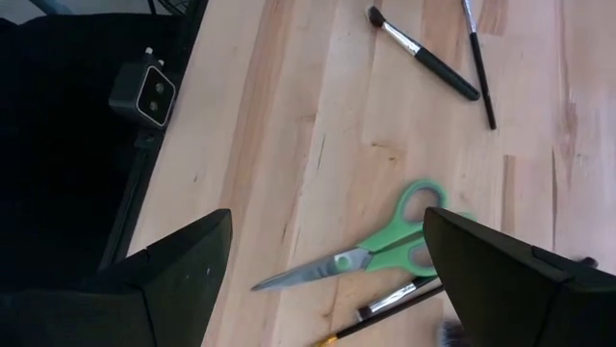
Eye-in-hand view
Which is nearer to bumping into the bottom border of the picture: the brush at x=433, y=63 or the green scissors at x=372, y=256?
(A) the green scissors
(B) the brush
-> A
With y measured downward from the top of the image, whose center has the lower y number, the green scissors at x=372, y=256 or the brush at x=433, y=63?
(A) the brush
(B) the green scissors
-> A
